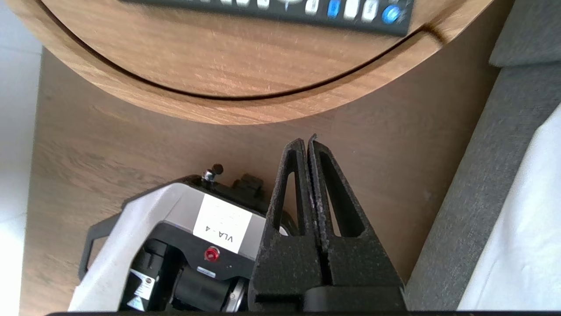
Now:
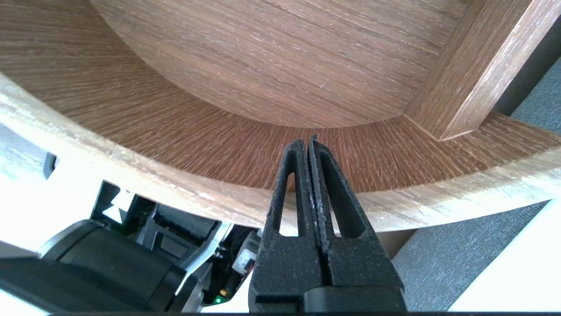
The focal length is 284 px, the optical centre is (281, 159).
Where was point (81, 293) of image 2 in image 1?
out of view
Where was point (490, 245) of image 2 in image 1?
[456, 290]
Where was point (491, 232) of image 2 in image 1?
[456, 279]
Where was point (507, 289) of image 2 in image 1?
out of view
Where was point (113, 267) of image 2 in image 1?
out of view
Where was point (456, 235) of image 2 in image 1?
[435, 285]
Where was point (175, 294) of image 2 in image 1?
out of view
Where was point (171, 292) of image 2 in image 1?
out of view
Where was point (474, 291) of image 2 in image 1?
out of view
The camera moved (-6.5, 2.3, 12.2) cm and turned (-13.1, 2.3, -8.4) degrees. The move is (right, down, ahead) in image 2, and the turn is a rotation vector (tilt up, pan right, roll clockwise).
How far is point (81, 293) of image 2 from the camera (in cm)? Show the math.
Match in image 1: out of view, so can't triangulate
Depth by eye ~ 26.8 cm
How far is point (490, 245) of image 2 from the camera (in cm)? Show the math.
Match in image 1: (456, 290)
Lens distortion: small
Without the rotation = (456, 290) rotated by (13.1, -2.3, 8.4) degrees = (413, 236)
Shift in x = 413 - 490 = -77 px
Pixels from centre = 413 - 281 = 132 px
Depth = (focal length * move right - pixels from centre * move ahead) / shift = (284 * (-6.5) - 132 * 12.2) / (-77) = (-1846 - 1610.4) / (-77) = -3456.4 / (-77) = 44.9 cm
